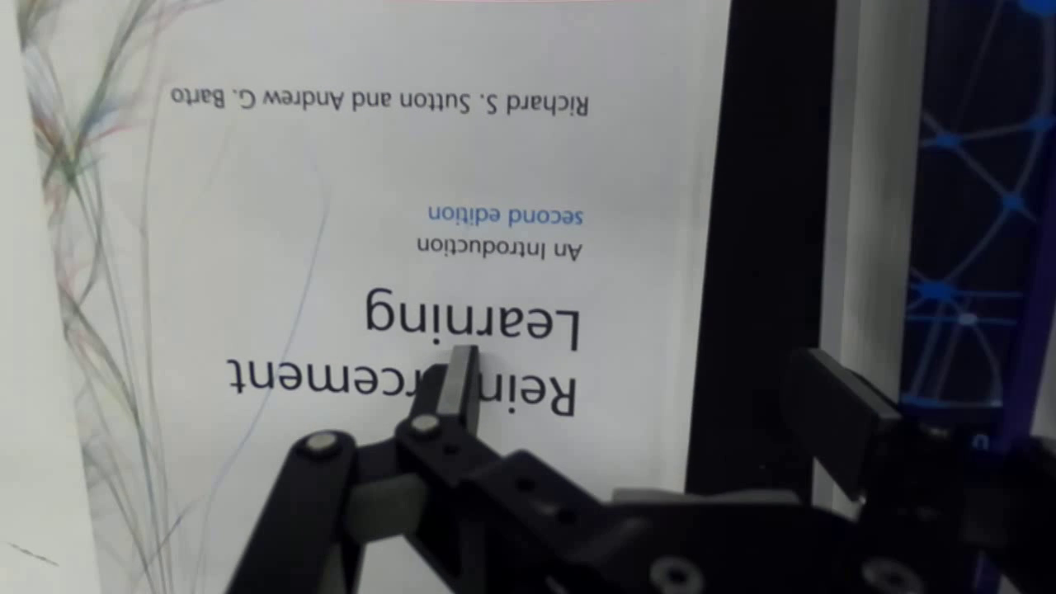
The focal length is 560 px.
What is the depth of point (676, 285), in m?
0.149
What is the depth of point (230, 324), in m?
0.162
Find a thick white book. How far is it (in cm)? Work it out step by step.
Location: (368, 182)
Opposite edges: (60, 296), (700, 296)
Apparent size = 700 - 60 = 640 px
Actual size ≈ 18.2 cm
Distance = focal length × actual size / apparent size = 560 × 18.2 / 640 = 15.9 cm
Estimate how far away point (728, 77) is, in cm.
13.8
